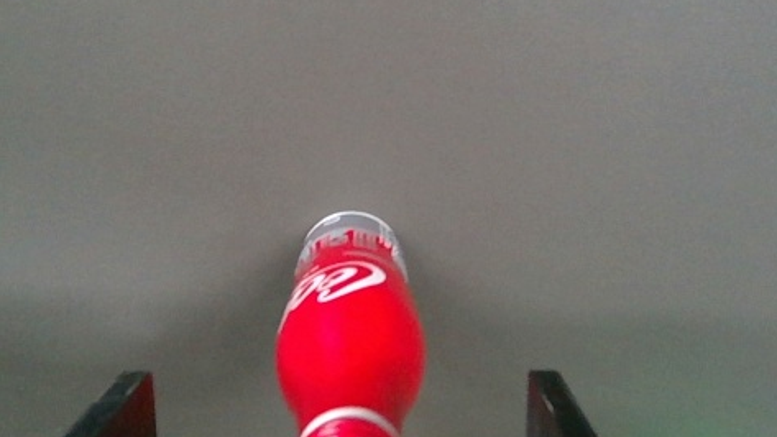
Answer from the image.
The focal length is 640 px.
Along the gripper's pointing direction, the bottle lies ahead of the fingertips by 3.1 cm.
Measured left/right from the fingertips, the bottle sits 0.3 cm to the right.
